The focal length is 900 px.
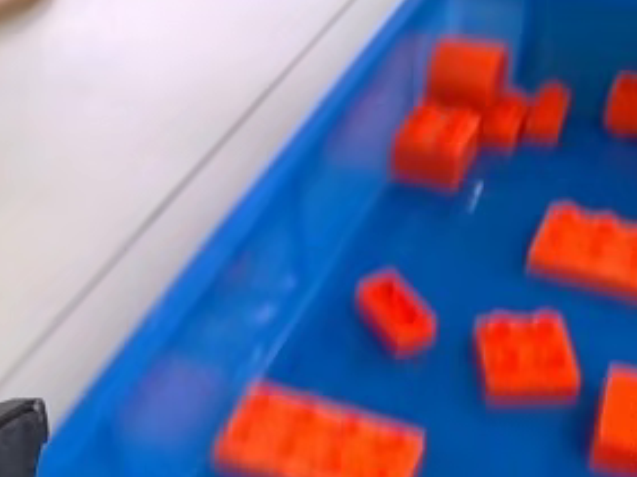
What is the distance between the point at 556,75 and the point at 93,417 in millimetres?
285

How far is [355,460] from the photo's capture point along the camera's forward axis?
0.269 m

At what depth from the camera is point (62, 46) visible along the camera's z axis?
521 millimetres

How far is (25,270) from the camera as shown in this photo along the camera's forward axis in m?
0.365

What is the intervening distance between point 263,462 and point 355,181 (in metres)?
0.136

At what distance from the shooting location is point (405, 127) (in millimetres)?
391

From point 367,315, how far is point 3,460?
0.797ft

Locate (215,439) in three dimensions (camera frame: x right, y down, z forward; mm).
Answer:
(-34, 66, 284)

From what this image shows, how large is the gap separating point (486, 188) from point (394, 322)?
98mm

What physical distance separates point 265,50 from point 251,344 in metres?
0.239

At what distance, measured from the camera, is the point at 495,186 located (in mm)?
389

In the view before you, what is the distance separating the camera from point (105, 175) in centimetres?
41.5

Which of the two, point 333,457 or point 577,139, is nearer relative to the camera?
point 333,457

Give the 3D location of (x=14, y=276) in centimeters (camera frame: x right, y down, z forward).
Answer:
(-12.6, 1.6, 36.1)

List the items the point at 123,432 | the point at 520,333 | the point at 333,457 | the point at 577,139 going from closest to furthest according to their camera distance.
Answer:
the point at 123,432, the point at 333,457, the point at 520,333, the point at 577,139

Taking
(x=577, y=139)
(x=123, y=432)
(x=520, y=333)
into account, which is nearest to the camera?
(x=123, y=432)

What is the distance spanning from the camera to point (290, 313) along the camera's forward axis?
0.328 meters

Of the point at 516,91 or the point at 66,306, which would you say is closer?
the point at 66,306

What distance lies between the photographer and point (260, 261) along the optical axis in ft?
0.980

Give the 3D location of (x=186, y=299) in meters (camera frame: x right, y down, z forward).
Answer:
(-0.039, 0.018, 0.258)

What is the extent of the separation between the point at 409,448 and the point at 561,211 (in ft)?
0.429

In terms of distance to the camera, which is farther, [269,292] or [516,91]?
[516,91]

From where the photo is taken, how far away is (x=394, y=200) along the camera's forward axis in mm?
385
